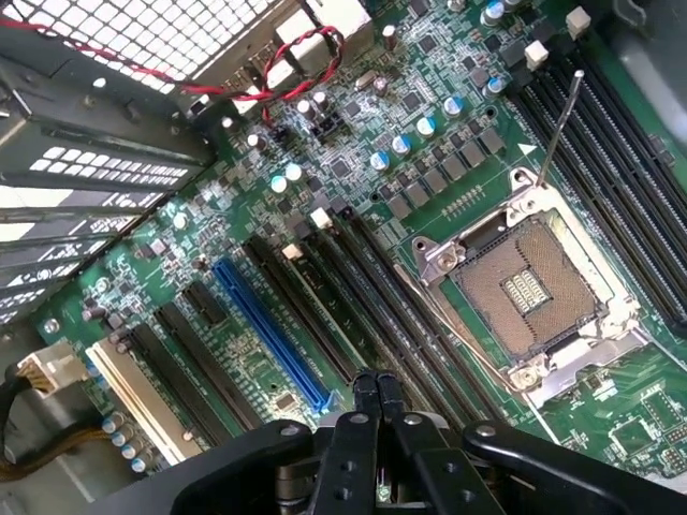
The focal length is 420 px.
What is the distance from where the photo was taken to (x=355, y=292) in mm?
211

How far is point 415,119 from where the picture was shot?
20.1cm

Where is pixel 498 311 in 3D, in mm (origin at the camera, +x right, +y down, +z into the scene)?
(76, 24, 205)

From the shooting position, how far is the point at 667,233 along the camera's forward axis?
18.9 centimetres

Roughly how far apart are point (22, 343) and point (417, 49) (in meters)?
0.263

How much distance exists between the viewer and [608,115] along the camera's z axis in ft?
0.627

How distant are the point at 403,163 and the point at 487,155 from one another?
40 millimetres

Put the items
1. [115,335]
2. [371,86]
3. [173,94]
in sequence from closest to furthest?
[173,94] < [371,86] < [115,335]

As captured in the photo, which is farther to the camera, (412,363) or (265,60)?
(412,363)

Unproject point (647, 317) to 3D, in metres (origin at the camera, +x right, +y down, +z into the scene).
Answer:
(0.145, 0.026, 0.199)

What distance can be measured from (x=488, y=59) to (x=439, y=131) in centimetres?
3.9

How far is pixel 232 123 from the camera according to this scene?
7.91 inches

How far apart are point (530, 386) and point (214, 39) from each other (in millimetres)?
207

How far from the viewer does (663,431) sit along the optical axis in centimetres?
20.5

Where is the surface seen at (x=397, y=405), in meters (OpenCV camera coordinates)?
(0.016, 0.042, 0.125)

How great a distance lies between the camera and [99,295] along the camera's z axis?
0.232 meters

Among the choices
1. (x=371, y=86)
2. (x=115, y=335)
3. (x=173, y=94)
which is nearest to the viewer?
(x=173, y=94)

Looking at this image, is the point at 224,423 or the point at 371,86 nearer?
the point at 371,86

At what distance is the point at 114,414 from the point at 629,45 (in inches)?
12.49

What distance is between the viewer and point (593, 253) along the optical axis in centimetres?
19.8

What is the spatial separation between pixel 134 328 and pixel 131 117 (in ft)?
0.373

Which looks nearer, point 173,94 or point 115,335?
point 173,94

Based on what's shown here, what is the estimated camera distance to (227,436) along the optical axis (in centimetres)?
23.0
